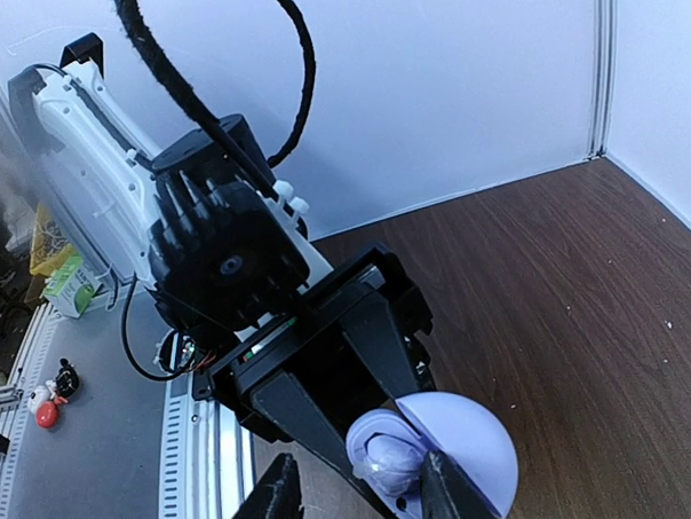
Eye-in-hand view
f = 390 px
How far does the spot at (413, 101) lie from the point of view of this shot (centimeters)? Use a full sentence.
Seen from the camera, the spot at (413, 101) lies at a depth of 57.1 cm.
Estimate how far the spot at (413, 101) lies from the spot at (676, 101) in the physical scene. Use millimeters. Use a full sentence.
The 3D distance between the spot at (676, 101) and the spot at (413, 101) comes to 443 mm.
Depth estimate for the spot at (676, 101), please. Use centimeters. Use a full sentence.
Relative to the camera, the spot at (676, 101) sits at a depth of 42.1 cm.
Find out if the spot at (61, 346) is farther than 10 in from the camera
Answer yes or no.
yes
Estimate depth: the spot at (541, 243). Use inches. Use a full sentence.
The camera sees the spot at (541, 243) at a depth of 20.2 in.
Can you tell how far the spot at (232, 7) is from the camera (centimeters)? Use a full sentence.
From the lens, the spot at (232, 7) is about 43.2 cm away.
